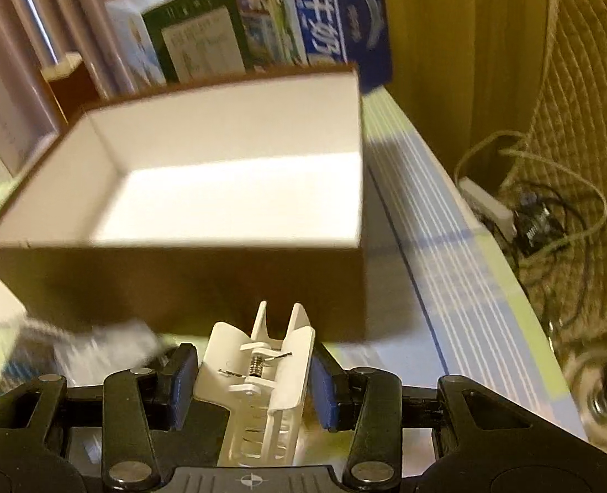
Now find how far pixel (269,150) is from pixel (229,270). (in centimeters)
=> 25.4 cm
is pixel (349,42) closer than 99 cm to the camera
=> Yep
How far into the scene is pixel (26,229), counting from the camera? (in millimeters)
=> 357 mm
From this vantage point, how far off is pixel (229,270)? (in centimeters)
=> 25.7 cm
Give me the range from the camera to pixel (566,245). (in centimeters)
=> 71.1 cm
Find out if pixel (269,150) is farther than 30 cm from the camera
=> Yep
